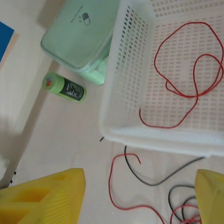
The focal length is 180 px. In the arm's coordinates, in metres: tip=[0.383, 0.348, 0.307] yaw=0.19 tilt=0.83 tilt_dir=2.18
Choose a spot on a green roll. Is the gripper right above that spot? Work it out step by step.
Green roll: at (64, 89)
Where the gripper would land: (201, 167)
Error right in the image ≈ -0.296 m
Error up in the image ≈ 0.181 m
Image right, in the arm's axes = (cos(yaw), sin(yaw)) = (cos(0.19), sin(0.19)) = (0.982, 0.189)
Image up, in the arm's axes = (-sin(yaw), cos(yaw)) = (-0.189, 0.982)
Move = error right · image right + error up · image up = -0.296 · (0.982, 0.189) + 0.181 · (-0.189, 0.982) = (-0.325, 0.122) m
New position = tip + move = (0.383, 0.348) + (-0.325, 0.122) = (0.058, 0.470) m
Distance to move = √((-0.325)² + 0.122²) = 0.347 m
Lined up (within 0.02 m)? 0.347 ≥ 0.02, so no
